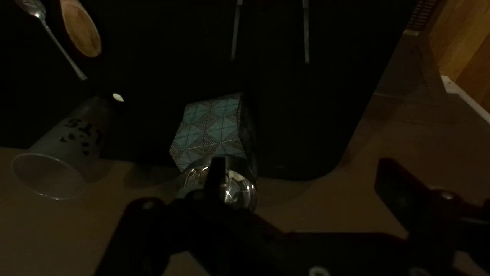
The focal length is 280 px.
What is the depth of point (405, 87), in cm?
107.4
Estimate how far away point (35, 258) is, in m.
0.459
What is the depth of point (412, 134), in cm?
86.6
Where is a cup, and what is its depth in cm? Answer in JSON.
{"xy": [53, 168], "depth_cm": 44.1}
